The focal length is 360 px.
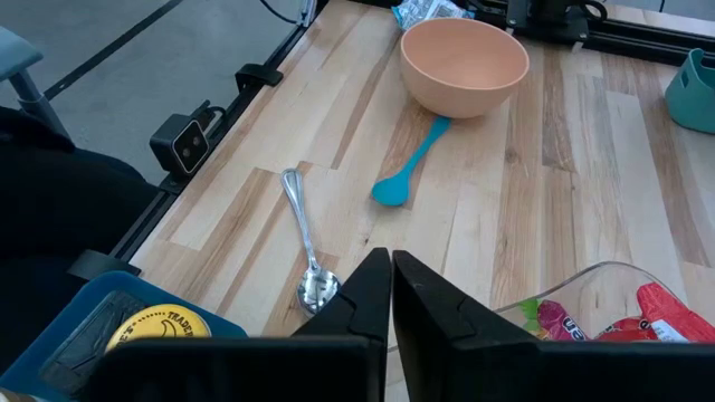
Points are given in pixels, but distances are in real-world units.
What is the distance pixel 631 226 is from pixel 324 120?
360 millimetres

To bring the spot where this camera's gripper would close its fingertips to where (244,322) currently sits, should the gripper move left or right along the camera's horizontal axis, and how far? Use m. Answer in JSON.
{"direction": "left", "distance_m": 0.104}

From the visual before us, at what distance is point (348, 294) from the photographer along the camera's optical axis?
7.3cm

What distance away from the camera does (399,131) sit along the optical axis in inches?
17.48

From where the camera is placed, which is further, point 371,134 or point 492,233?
point 371,134

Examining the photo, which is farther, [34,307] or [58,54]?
[58,54]

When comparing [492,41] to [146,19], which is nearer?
[492,41]

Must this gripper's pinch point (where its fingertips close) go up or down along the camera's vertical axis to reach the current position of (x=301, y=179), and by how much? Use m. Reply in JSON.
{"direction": "up", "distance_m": 0.044}

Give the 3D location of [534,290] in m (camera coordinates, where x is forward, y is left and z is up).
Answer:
(0.328, -0.162, -0.081)

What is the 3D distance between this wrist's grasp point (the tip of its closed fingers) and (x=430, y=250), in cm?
24.8

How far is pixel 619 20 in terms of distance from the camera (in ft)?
1.956

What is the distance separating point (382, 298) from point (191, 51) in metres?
2.288

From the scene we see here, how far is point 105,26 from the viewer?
210.9cm

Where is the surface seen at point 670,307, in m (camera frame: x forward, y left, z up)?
(0.202, -0.177, -0.059)

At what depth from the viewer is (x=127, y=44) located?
2011mm

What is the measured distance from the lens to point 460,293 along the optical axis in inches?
2.93

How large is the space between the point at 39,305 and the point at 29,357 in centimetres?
18.2

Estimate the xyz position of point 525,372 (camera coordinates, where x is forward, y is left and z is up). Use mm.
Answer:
(37, -17, -18)

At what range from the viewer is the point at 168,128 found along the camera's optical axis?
355 mm

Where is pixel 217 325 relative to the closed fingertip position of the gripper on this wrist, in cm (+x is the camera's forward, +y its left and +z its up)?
(13.4, 10.5, -6.4)

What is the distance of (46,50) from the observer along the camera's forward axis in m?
1.940

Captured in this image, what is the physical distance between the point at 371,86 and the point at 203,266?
315mm

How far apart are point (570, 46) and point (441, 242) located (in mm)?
448

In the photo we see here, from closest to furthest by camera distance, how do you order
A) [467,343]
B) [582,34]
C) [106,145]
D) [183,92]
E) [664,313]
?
[467,343]
[664,313]
[582,34]
[106,145]
[183,92]

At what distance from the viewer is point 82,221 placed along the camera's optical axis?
42.0 cm

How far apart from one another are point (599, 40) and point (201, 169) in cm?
61.9

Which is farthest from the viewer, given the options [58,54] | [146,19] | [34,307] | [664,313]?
[146,19]
